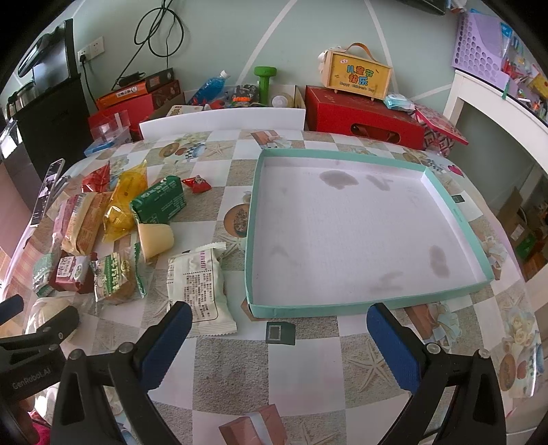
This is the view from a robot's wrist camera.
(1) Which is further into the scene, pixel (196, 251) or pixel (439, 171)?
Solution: pixel (439, 171)
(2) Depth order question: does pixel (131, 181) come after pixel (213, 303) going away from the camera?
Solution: yes
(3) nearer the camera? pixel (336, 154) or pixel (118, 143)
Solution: pixel (336, 154)
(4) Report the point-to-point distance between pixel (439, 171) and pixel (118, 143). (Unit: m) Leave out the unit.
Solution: 0.825
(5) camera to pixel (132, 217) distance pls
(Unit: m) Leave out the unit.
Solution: 0.203
